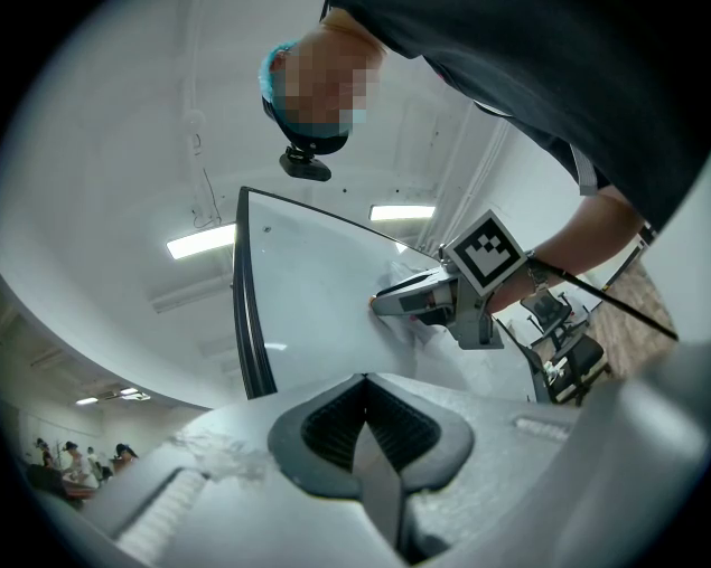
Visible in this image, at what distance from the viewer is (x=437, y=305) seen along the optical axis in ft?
0.66

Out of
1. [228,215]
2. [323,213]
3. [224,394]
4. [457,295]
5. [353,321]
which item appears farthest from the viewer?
[224,394]

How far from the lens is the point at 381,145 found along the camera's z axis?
2.19m

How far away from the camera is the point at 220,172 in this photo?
1.49 meters

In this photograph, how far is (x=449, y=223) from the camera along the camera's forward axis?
3208 millimetres

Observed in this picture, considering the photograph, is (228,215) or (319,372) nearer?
(319,372)

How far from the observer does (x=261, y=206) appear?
0.33m

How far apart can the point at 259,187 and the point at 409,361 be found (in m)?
2.55

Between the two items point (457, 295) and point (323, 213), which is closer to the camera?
point (457, 295)

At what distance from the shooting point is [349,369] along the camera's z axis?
0.15 m

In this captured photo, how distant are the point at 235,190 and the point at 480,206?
4.19 meters

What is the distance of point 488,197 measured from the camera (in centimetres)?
258.5

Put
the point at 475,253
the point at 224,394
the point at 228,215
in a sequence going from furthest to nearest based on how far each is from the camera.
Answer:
the point at 224,394 > the point at 228,215 > the point at 475,253

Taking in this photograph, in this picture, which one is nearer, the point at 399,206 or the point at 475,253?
the point at 475,253

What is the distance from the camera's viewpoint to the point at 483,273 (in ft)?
0.48

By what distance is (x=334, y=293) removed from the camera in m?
0.23

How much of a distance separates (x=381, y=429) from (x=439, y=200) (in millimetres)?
3829

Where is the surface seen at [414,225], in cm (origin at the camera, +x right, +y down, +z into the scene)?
(128.2, -128.2, 344.6)

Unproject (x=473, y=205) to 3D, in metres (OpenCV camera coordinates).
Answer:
(2.422, -1.652, 2.897)

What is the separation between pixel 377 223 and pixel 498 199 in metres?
2.42

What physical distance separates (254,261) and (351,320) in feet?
0.47

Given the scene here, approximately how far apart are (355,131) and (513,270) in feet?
9.07

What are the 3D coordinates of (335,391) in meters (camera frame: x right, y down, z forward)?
(-0.011, 0.058, 0.081)
